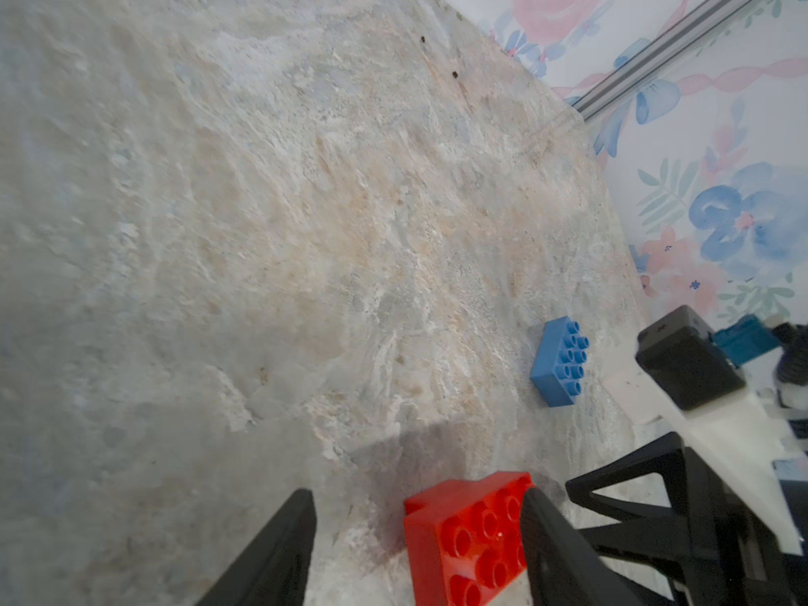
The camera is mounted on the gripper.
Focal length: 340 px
**What is the distance between the camera and the red brick at (472, 536), in millimetres? Answer in a sentence.**
The camera is 127mm from the red brick at (472, 536).

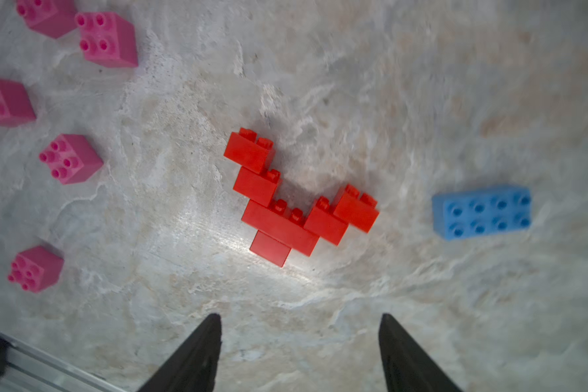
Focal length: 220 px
**What is the distance between the camera and the red studded bricks at (285, 213), in millimetres? Answer in a sentence.**
The camera is 192mm from the red studded bricks at (285, 213).

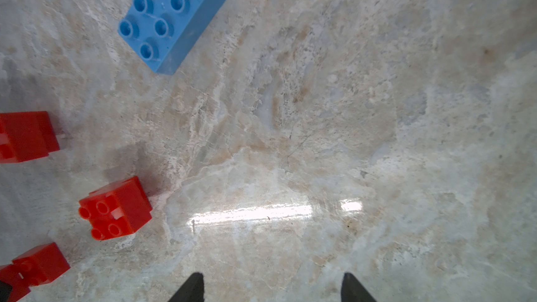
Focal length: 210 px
**What is the distance between the camera and the longer blue plastic brick at (171, 21), in millimetres? Answer in a sentence.**
The camera is 121mm from the longer blue plastic brick at (171, 21).

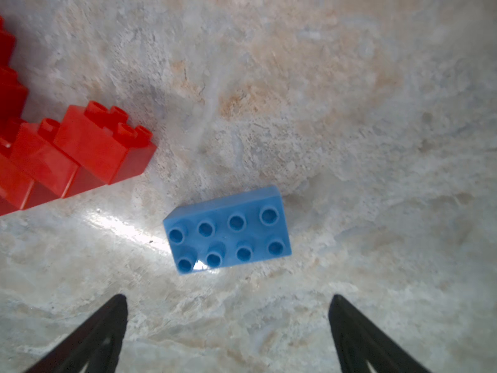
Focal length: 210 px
**What is the distance between the camera and the long blue brick at (227, 230), in millimetres? Answer in a sentence.**
The camera is 110mm from the long blue brick at (227, 230).

